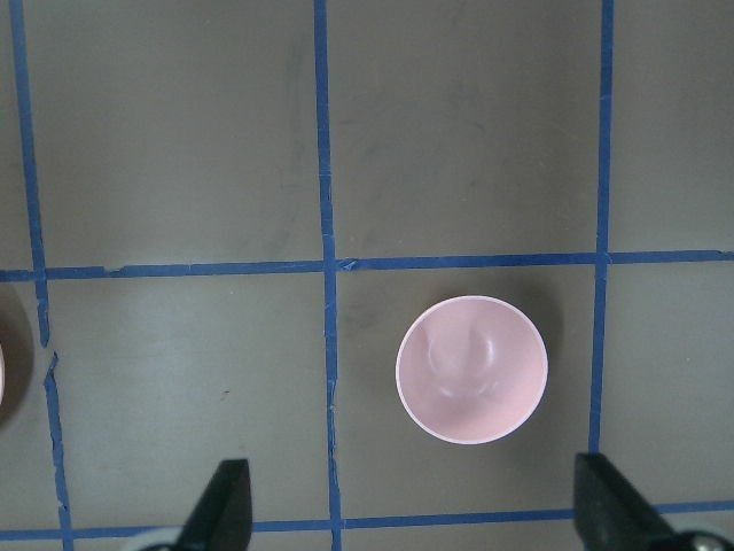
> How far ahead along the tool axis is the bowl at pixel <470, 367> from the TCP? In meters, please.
Still 0.304 m.
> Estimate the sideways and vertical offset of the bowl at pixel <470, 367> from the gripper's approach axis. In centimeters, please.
Go 7.4 cm right and 5.4 cm down.
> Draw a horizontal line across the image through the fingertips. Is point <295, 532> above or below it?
In the image, point <295, 532> is below the fingertips.
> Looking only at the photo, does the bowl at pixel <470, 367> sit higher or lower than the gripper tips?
In the photo, the bowl at pixel <470, 367> appears higher than the gripper tips.
